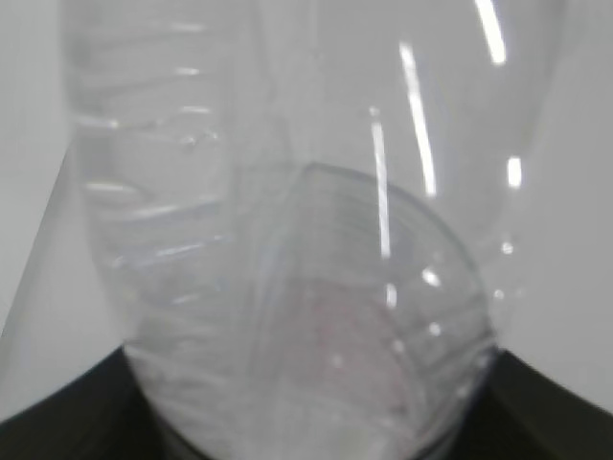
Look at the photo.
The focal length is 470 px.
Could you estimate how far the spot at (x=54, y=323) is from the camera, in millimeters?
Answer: about 444 millimeters
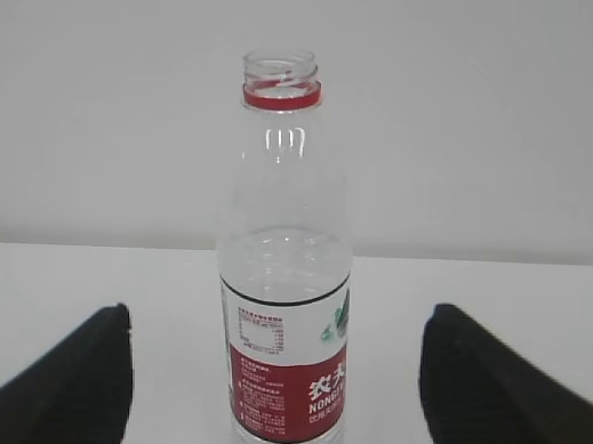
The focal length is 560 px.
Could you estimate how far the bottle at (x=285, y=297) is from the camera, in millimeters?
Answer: about 241 millimeters
